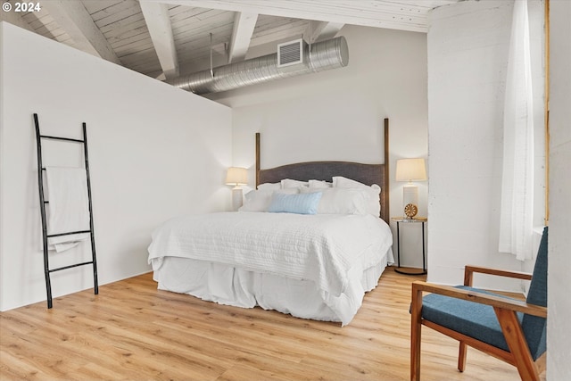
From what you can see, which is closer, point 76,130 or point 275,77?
point 76,130

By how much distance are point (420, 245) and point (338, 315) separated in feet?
7.30

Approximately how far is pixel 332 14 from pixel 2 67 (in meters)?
3.10

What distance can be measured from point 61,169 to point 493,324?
3.58 meters

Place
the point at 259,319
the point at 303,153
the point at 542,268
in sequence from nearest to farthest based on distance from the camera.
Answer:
1. the point at 542,268
2. the point at 259,319
3. the point at 303,153

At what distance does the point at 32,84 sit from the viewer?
301 centimetres

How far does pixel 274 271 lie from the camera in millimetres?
2564

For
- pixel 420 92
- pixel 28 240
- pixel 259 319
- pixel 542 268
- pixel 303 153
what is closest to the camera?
pixel 542 268

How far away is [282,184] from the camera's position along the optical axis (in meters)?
4.71

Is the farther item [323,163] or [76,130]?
[323,163]

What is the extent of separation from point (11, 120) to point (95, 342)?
2.08 meters

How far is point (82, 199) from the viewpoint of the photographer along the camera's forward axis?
329cm

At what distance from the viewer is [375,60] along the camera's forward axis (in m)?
4.43

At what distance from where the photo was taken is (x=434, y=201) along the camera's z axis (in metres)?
3.33

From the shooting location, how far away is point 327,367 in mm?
1823

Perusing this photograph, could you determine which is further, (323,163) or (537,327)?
(323,163)

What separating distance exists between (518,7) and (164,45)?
397 cm

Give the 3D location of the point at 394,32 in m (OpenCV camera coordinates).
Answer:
(1.42, -2.05, 4.27)

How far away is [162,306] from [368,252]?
1852 mm

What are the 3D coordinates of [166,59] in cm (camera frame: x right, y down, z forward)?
(-174, -192, 481)

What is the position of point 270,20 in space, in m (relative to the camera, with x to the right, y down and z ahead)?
(-0.20, -2.37, 4.58)

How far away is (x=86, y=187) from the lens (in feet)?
11.0

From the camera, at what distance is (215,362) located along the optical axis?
1.88 m
